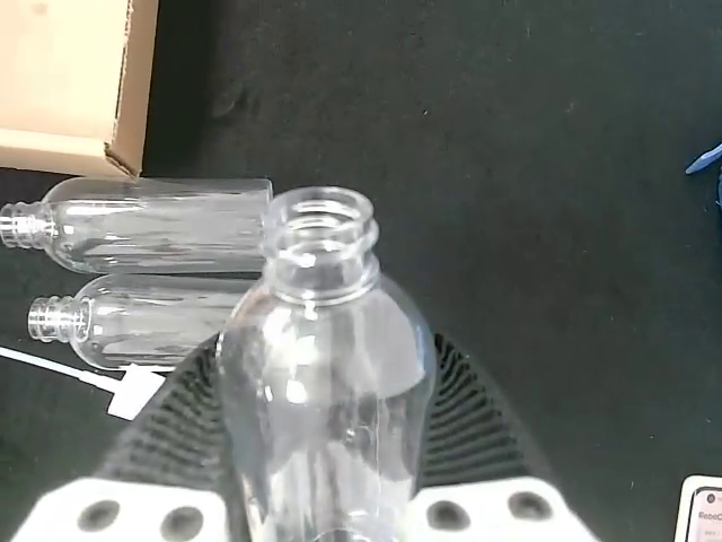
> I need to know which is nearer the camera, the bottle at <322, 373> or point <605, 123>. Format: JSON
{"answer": "bottle at <322, 373>"}
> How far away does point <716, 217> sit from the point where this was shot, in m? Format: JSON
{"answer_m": 0.289}
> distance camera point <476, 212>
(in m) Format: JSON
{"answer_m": 0.268}
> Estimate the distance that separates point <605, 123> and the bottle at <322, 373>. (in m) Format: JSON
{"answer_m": 0.248}
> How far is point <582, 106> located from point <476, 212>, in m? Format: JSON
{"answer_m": 0.083}
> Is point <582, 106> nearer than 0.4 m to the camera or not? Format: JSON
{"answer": true}
